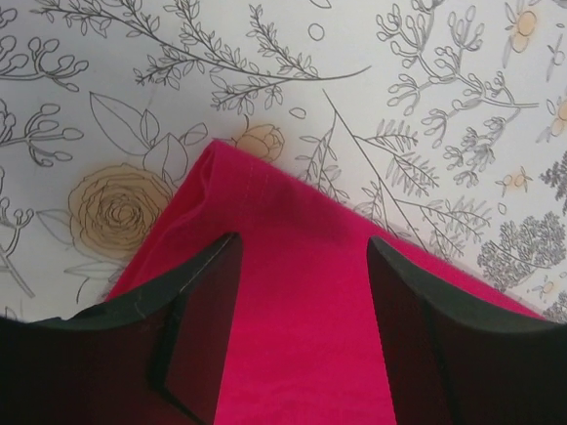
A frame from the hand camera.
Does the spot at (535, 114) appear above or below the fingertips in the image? above
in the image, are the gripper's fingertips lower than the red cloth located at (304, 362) no
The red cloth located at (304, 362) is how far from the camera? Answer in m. roughly 0.194 m
